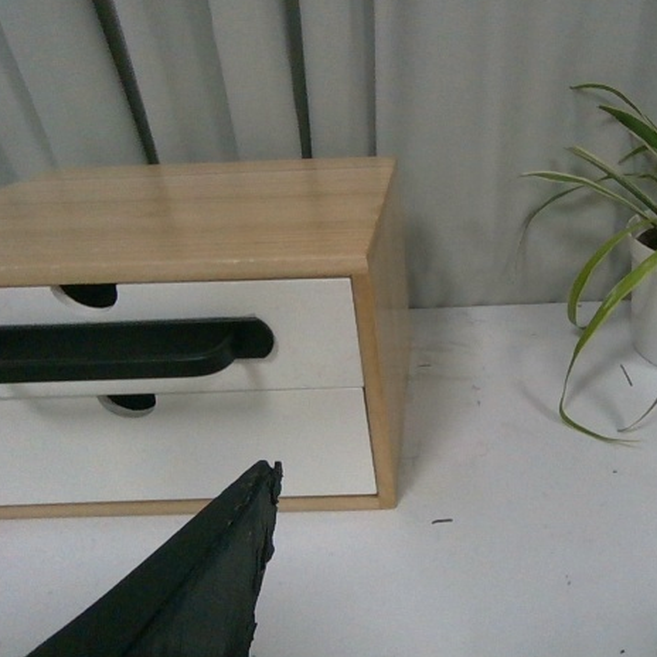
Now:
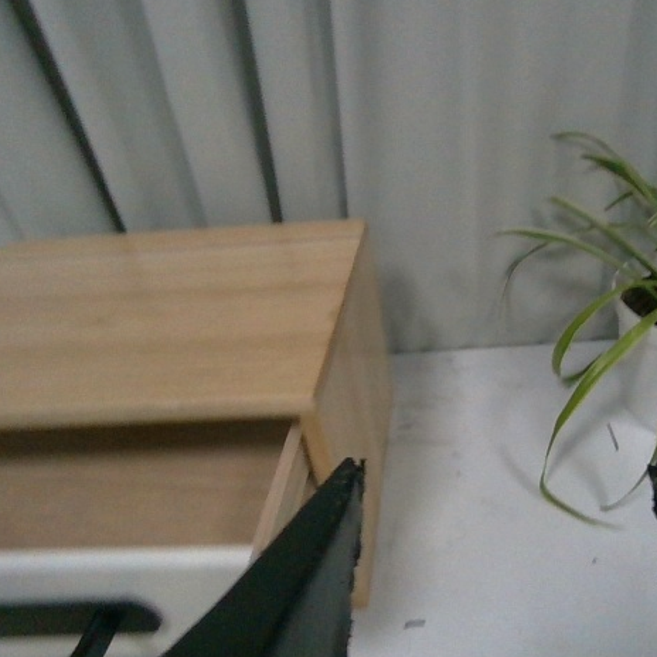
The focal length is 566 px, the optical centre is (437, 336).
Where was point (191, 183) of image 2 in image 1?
[228, 122]
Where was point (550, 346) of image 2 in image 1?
[563, 302]
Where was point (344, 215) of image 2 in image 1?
[374, 155]
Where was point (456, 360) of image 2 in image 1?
[471, 314]
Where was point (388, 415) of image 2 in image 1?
[408, 352]
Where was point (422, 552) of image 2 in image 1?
[446, 465]
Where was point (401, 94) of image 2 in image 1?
[433, 39]
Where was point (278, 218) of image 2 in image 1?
[310, 157]
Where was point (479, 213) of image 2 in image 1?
[500, 162]
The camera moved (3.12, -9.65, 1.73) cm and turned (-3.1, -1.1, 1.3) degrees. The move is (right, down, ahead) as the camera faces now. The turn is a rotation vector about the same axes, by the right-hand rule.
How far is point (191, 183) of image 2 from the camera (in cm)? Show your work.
In image 1: (228, 122)
Lens distortion: small
Corrected for the turn = (228, 122) rotated by (3.1, 1.1, -1.3) degrees = (231, 93)
Parallax in y = 93 - 183 = -90 px
Pixels from centre = 93 - 336 = -243 px
Depth = (focal length * move down - pixels from centre * move ahead) / parallax = (566 * (-9.65) - (-243) * 1.73) / (-90) = (-5461.9 - (-420.39)) / (-90) = -5041.51 / (-90) = 56.0 cm
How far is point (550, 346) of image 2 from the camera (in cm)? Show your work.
In image 1: (563, 302)
Lens distortion: small
Corrected for the turn = (563, 302) rotated by (3.1, 1.1, -1.3) degrees = (574, 268)
Parallax in y = 268 - 346 = -78 px
Pixels from centre = 268 - 336 = -68 px
Depth = (focal length * move down - pixels from centre * move ahead) / parallax = (566 * (-9.65) - (-68) * 1.73) / (-78) = (-5461.9 - (-117.64)) / (-78) = -5344.26 / (-78) = 68.5 cm
